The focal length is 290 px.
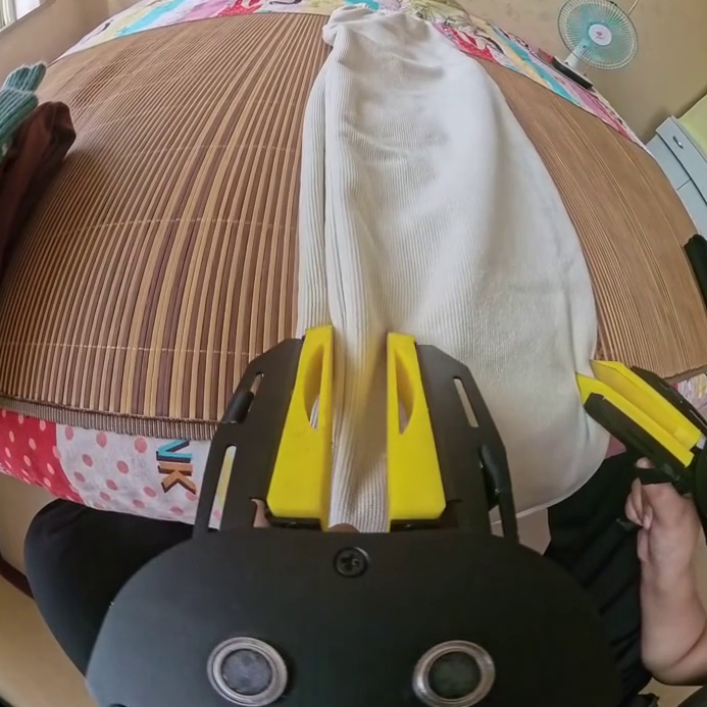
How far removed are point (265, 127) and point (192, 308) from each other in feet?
0.68

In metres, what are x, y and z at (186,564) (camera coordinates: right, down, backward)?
(-0.035, 0.044, -0.044)

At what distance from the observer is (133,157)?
199mm

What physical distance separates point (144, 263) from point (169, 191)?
0.07 m

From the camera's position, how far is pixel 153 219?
185 millimetres

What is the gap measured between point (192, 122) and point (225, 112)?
0.04 m

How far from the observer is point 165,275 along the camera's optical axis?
0.18 m

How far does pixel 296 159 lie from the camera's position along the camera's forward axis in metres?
0.22

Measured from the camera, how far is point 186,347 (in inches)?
6.56

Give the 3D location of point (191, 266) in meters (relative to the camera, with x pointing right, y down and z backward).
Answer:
(-0.116, -0.060, -0.181)

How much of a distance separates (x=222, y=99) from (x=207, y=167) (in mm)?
139

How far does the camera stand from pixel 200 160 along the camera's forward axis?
208 millimetres

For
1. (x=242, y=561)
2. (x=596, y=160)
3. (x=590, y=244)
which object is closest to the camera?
(x=242, y=561)

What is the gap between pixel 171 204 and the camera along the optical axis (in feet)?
0.63

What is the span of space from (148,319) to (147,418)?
0.07m

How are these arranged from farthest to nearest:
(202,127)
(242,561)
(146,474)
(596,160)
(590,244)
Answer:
(596,160) → (590,244) → (202,127) → (146,474) → (242,561)

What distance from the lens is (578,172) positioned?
0.35m

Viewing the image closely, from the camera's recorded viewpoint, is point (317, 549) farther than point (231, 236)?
No

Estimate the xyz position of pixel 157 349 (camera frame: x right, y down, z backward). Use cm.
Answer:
(-12.7, -0.1, -16.3)

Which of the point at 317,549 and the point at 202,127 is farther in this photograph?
the point at 202,127

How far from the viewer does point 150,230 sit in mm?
182

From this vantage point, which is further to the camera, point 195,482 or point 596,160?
point 596,160

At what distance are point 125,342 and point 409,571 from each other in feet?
0.67
